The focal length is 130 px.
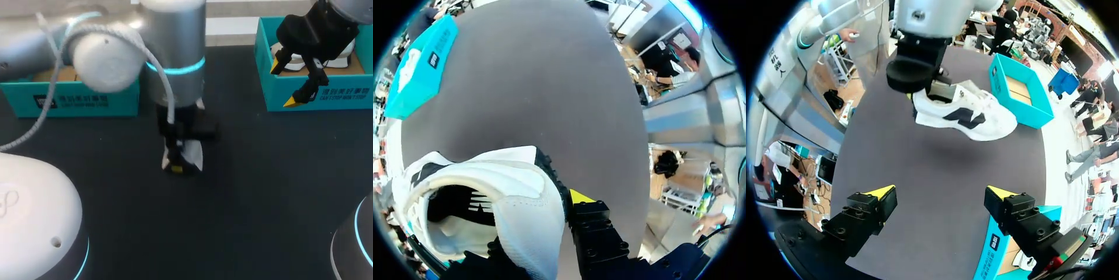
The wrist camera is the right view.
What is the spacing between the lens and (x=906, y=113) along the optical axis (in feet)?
1.640

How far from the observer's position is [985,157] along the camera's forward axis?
0.443 meters

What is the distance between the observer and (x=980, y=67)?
64.1 cm

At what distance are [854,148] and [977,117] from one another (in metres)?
0.465

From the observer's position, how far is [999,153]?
45.0 cm

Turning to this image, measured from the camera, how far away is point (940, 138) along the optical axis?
465mm

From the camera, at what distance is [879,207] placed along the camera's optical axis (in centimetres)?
7.8

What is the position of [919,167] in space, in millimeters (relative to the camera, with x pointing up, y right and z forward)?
(-96, -47, 424)

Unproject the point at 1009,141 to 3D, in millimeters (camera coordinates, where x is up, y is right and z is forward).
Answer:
(-6, 332, 469)

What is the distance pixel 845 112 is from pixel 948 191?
42.36 inches

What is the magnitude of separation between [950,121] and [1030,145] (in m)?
0.461

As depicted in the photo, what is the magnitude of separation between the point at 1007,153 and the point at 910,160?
0.388m

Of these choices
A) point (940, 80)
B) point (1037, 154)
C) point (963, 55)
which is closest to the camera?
point (940, 80)

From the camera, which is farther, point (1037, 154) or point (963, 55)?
point (963, 55)

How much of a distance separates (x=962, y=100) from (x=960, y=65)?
543 mm

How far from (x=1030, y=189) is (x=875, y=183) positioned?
2.078 ft

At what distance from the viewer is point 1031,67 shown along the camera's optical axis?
207.4 centimetres

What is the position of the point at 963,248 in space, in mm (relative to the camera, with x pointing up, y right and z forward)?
(-398, 105, 315)

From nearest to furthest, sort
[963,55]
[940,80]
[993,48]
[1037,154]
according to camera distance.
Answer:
[940,80] → [1037,154] → [963,55] → [993,48]

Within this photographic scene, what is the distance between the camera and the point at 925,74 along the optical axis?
162 millimetres

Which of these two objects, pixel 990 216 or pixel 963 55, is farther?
pixel 963 55

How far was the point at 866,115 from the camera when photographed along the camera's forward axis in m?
0.495

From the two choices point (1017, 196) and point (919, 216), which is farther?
point (919, 216)
